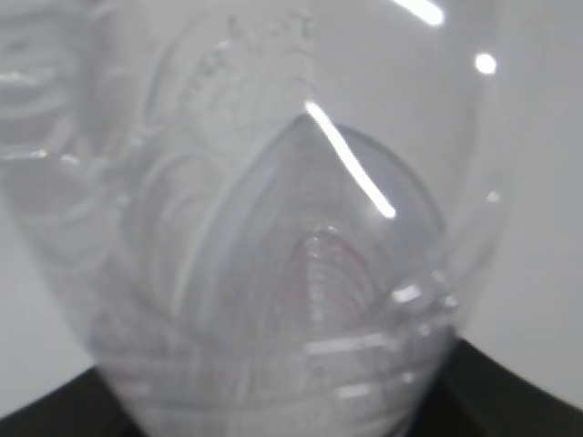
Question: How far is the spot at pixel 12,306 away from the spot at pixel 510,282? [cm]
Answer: 32.9 centimeters

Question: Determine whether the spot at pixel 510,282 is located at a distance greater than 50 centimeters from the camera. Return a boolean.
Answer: false

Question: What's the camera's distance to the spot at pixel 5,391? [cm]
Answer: 28.8 centimeters

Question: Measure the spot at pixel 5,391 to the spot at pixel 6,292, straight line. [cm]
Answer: 6.3 centimeters

